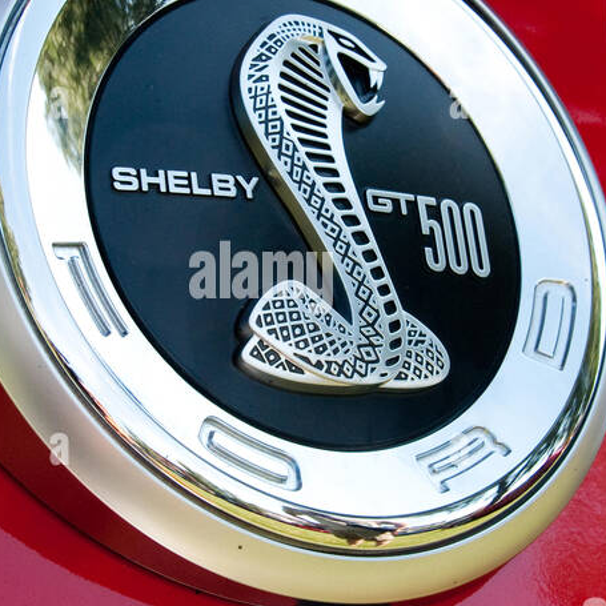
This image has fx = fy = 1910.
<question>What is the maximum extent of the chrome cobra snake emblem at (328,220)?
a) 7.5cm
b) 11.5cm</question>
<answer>a</answer>
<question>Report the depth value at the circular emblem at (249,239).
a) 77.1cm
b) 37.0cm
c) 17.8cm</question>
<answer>b</answer>
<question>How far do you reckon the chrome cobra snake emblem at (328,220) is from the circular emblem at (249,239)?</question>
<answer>1.8cm.</answer>
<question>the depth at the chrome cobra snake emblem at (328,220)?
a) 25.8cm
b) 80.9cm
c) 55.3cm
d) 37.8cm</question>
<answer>d</answer>
